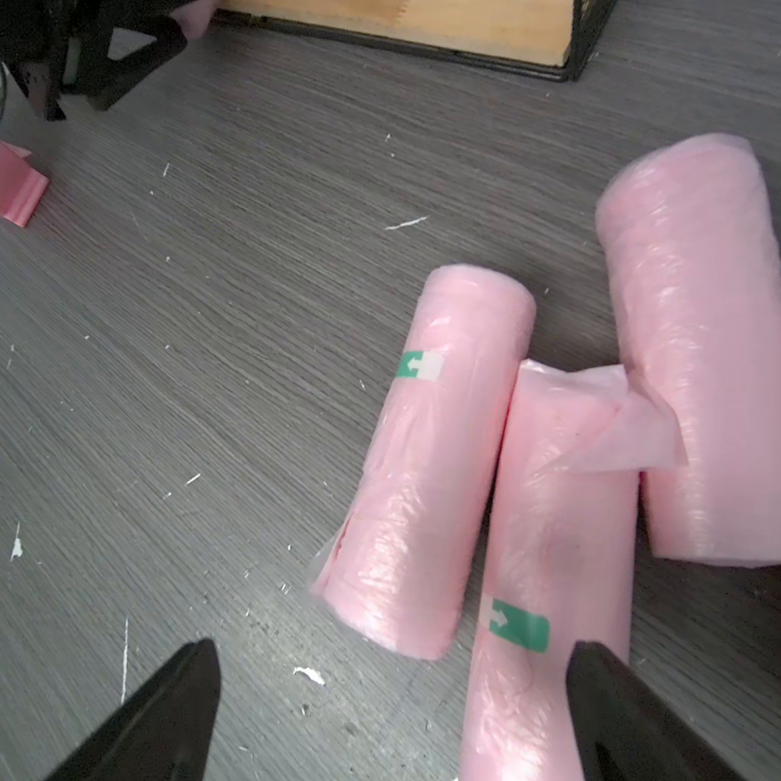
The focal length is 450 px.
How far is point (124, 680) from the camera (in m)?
0.233
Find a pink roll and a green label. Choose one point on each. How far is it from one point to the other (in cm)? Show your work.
Pink roll: at (681, 216), depth: about 15.7 cm
Green label: at (525, 628), depth: about 14.1 cm
Offset in the image plane: about 14.0 cm
Depth offset = 15.7 - 14.1 = 1.6 cm
Straight-line distance = sqrt(offset in the image plane^2 + depth offset^2) = sqrt(14.0^2 + 1.6^2) = 14.1 cm
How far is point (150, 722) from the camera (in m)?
0.070
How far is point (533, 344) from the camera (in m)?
0.208
